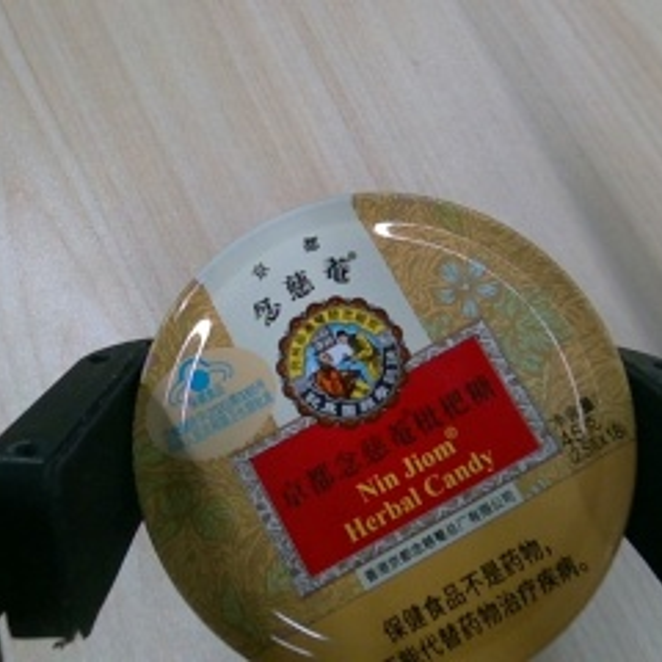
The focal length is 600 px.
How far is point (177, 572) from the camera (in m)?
0.070
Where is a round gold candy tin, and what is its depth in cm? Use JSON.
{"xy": [387, 445], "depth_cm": 7.1}
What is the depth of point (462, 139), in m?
0.142
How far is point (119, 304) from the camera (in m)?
0.137
